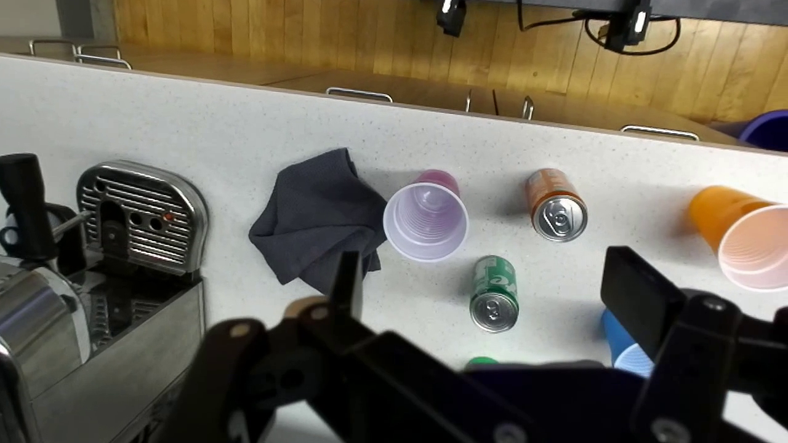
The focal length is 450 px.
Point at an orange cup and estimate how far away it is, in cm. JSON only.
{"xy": [740, 222], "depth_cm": 45.1}
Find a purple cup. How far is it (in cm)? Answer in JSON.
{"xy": [425, 214], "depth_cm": 53.2}
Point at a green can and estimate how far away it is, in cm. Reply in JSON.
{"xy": [494, 300], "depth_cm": 51.5}
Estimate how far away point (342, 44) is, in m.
1.521
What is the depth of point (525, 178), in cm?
57.3
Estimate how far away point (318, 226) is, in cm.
61.5
